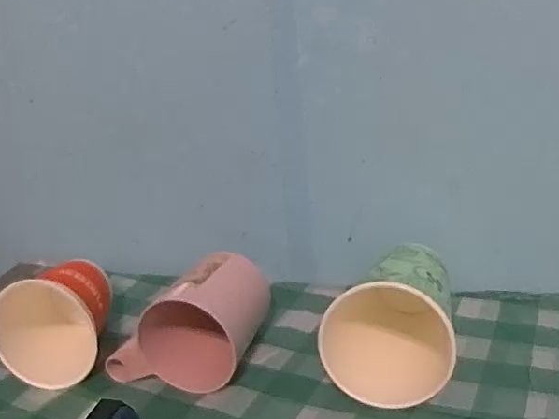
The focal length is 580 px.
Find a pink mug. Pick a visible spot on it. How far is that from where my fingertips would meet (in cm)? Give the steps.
Where the fingertips would meet: at (368, 412), depth ~ 12.9 cm
Pink mug: at (191, 339), depth ~ 40.9 cm
Forward = object depth - fingertip depth = 40.9 - 12.9 = 28.0 cm
Right of the fingertips ~ -12.8 cm
Down from the fingertips ~ 2.7 cm
Distance = sqrt(forward**2 + right**2 + down**2) = sqrt(28.0**2 + (-12.8)**2 + 2.7**2) = 30.9 cm
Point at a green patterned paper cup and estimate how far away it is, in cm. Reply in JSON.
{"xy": [388, 348], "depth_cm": 39.9}
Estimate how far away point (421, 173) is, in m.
0.47
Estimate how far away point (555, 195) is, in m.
0.45
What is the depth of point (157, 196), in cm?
54.0
